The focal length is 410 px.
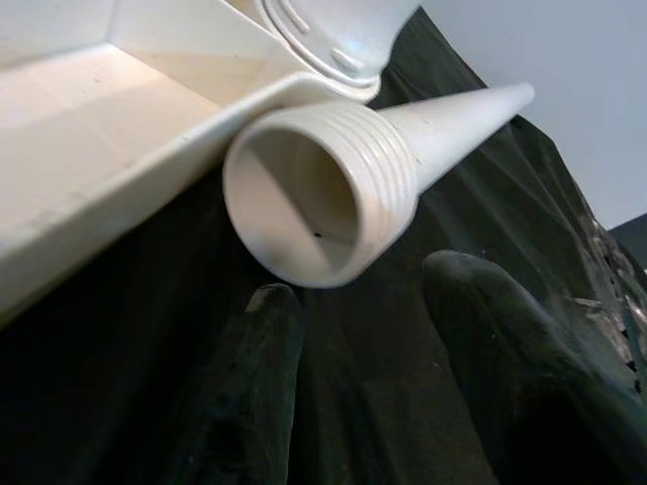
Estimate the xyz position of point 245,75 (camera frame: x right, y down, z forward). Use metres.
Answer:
(-0.038, -0.077, 0.195)

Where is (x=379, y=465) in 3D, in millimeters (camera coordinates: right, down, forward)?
(19, 80, 143)

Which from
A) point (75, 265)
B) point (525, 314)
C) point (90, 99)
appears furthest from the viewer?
point (90, 99)

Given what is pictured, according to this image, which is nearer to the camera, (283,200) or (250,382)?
(250,382)

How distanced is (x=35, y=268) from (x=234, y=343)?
0.06 meters

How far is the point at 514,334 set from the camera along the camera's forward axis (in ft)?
0.21

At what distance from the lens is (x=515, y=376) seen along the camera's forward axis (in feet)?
0.20

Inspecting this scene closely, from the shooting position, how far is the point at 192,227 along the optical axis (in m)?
0.16

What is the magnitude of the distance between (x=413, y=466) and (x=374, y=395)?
28 millimetres

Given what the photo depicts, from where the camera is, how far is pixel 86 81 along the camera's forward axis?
17.6cm

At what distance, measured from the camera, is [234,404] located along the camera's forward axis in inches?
2.42

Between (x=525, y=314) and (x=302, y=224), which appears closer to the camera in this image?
(x=525, y=314)

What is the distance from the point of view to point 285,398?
0.08 metres

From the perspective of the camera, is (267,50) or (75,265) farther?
(267,50)

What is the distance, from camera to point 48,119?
155 millimetres

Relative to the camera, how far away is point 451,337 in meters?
0.09

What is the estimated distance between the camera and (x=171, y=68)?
203 mm

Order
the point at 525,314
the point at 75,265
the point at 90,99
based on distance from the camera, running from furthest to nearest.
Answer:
the point at 90,99 → the point at 75,265 → the point at 525,314

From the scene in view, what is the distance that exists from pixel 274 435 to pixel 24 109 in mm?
155

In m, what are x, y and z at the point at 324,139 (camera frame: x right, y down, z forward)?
(-0.001, -0.030, 0.124)

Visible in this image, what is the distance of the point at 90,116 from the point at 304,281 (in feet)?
0.37

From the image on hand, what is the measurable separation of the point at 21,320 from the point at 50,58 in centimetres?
11.9
